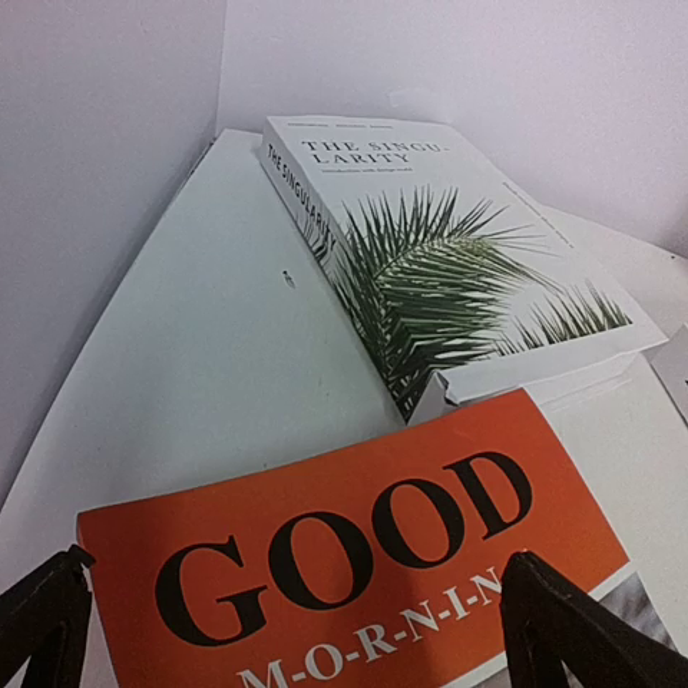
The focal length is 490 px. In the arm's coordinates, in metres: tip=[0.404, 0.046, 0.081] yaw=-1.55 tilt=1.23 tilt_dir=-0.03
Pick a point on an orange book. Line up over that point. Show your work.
Orange book: at (346, 566)
Going straight down, the gripper lands at: (276, 623)
Gap right in the picture ~ 0.020 m
Gap up in the picture ~ 0.019 m
Picture right, in the arm's axes = (cos(yaw), sin(yaw)) = (cos(-1.55), sin(-1.55)) = (0.021, -1.000)
Picture up, in the arm's axes = (-sin(yaw), cos(yaw)) = (1.000, 0.021)
Move = gap right * picture right + gap up * picture up = 0.020 * (0.021, -1.000) + 0.019 * (1.000, 0.021) = (0.019, -0.020) m
Target = tip + move = (0.404, 0.046) + (0.019, -0.020) = (0.423, 0.026) m
Distance to move = sqrt(0.019**2 + (-0.020)**2) = 0.028 m
Lined up already (within 0.02 m)? 0.028 >= 0.02, so no
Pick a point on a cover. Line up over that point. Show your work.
Cover: at (453, 275)
Going straight down, the gripper lands at: (276, 623)
Gap right in the picture ~ 0.085 m
Gap up in the picture ~ 0.167 m
Picture right, in the arm's axes = (cos(yaw), sin(yaw)) = (cos(-1.55), sin(-1.55)) = (0.021, -1.000)
Picture up, in the arm's axes = (-sin(yaw), cos(yaw)) = (1.000, 0.021)
Move = gap right * picture right + gap up * picture up = 0.085 * (0.021, -1.000) + 0.167 * (1.000, 0.021) = (0.169, -0.081) m
Target = tip + move = (0.404, 0.046) + (0.169, -0.081) = (0.573, -0.035) m
Distance to move = sqrt(0.169**2 + (-0.081)**2) = 0.187 m
Lined up already (within 0.02 m)? 0.187 >= 0.02, so no
